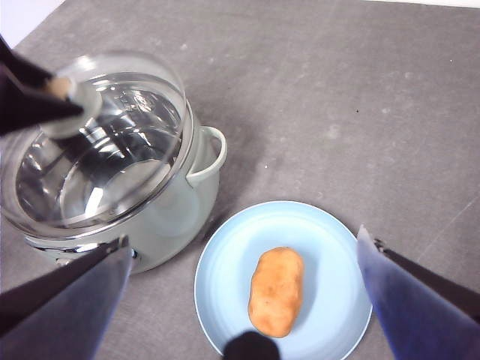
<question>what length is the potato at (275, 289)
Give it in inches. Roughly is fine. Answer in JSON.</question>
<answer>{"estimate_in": 4}</answer>
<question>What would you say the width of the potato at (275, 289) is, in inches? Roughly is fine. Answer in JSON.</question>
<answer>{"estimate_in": 2}</answer>
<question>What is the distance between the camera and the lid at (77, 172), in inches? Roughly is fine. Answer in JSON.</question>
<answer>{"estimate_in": 18}</answer>
